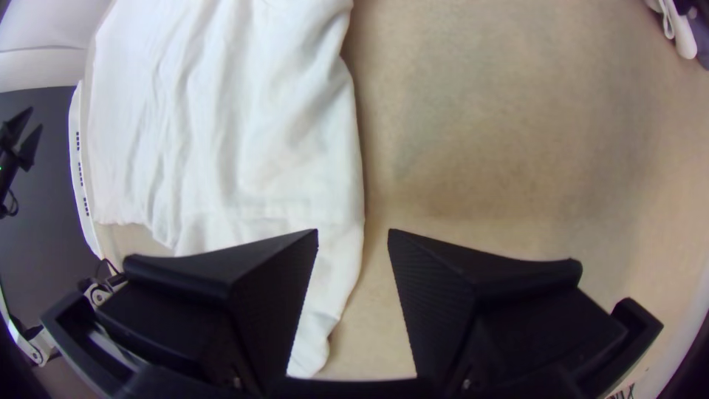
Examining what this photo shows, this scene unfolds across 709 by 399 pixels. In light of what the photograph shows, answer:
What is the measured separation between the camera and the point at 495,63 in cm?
10.5

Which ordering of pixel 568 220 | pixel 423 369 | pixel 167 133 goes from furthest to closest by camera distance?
1. pixel 167 133
2. pixel 568 220
3. pixel 423 369

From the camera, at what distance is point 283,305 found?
0.226ft

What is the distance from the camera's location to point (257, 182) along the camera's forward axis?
162 mm

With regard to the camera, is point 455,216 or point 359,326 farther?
point 359,326

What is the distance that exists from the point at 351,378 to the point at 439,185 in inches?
7.40

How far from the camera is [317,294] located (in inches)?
6.31

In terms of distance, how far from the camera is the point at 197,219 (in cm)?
19.3

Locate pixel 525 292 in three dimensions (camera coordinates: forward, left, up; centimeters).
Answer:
(3.6, -3.3, -2.4)

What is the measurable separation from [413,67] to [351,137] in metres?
0.05

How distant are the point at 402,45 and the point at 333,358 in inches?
9.16

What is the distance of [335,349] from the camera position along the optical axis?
0.17 meters

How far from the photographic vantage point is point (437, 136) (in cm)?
12.1

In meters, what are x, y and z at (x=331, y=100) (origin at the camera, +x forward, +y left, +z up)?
(0.136, 0.013, 0.038)

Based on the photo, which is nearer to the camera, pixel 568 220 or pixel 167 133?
pixel 568 220

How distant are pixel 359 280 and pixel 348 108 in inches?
4.06

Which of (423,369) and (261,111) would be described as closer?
(423,369)

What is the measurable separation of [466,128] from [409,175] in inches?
1.49

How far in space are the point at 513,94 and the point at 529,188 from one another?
0.158ft

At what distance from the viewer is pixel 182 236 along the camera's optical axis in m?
0.21

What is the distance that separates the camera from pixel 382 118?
5.07 inches

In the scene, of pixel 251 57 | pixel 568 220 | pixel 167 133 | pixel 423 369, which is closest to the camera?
pixel 423 369

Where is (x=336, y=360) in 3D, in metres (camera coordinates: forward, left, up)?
(0.169, 0.016, -0.160)
